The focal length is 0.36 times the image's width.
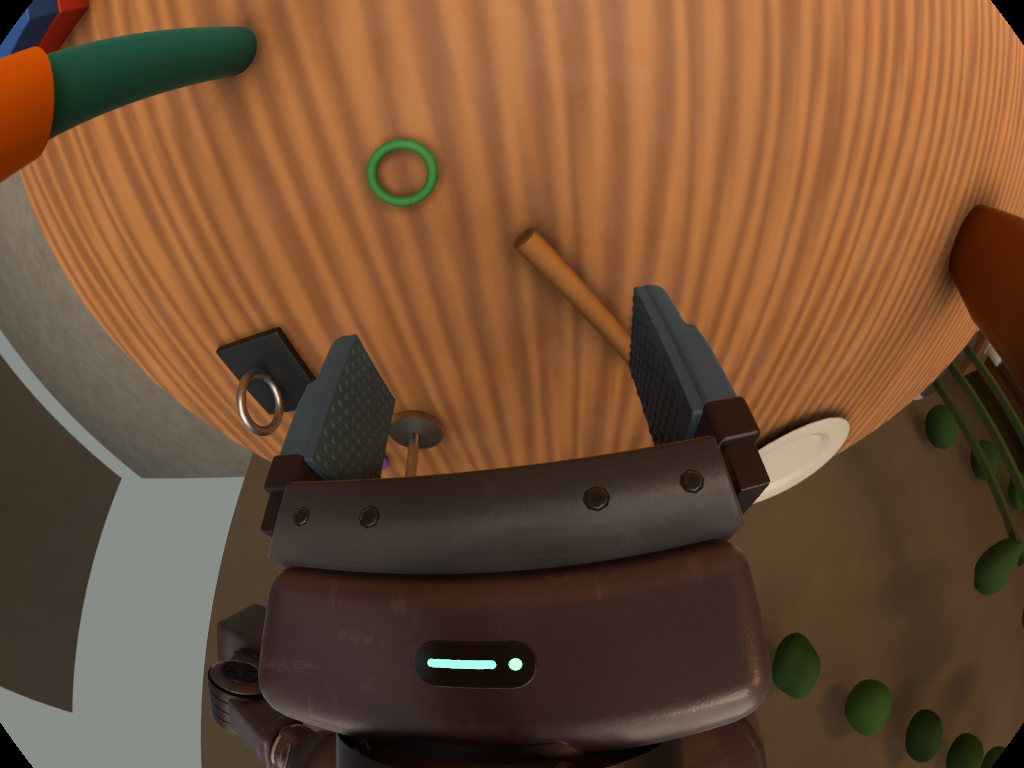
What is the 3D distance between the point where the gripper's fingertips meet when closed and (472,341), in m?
0.139

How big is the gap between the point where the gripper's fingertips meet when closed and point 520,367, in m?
0.158

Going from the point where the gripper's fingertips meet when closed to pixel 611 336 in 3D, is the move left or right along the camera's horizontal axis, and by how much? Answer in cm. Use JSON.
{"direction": "right", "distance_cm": 7.3}

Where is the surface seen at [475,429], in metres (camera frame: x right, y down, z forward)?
(-0.034, 0.043, 0.346)

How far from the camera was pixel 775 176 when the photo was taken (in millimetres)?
169

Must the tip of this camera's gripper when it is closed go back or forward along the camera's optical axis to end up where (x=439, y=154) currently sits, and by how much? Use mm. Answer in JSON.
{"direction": "forward", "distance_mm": 36}

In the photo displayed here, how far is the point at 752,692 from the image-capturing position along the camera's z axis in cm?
3.3

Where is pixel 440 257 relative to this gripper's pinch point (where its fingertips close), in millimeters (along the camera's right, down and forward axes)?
(-39, -65, 83)

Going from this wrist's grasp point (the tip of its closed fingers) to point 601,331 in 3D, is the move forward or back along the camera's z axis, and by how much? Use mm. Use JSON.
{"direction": "forward", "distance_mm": 115}

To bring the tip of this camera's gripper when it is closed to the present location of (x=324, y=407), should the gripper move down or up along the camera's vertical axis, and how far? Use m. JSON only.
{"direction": "down", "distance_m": 0.019}

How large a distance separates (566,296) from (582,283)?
0.043 ft

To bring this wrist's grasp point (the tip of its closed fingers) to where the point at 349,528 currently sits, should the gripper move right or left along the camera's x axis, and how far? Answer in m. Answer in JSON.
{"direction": "left", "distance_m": 0.027}

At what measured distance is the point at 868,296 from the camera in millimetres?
235

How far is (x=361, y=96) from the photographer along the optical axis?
136 mm

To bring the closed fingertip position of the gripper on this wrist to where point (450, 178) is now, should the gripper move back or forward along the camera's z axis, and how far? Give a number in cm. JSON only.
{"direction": "forward", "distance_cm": 4.7}

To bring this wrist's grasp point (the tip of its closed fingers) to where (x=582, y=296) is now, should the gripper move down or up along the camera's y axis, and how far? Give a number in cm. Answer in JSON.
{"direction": "up", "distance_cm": 4.2}

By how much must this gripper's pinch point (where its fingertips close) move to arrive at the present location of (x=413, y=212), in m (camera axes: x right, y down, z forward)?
(-0.051, -0.085, 0.060)

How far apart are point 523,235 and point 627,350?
0.374 ft

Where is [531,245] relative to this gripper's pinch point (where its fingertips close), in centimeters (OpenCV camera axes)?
(1.5, -6.4, 6.4)
